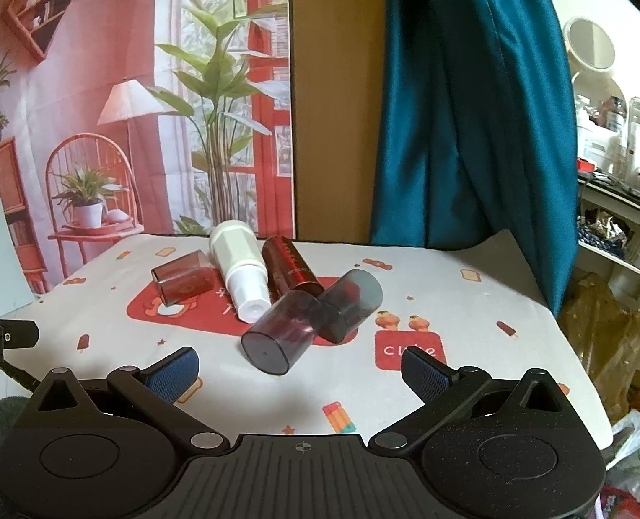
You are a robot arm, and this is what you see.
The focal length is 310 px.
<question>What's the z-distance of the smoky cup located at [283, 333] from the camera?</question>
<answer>About 33.3cm.</answer>
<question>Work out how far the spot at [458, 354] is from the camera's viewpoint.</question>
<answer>About 37.4cm.</answer>
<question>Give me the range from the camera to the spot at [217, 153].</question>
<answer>About 81.9cm.</answer>
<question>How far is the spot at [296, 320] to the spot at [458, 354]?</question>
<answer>About 22.1cm.</answer>
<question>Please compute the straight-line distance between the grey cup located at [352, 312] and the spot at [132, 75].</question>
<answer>About 88.4cm.</answer>
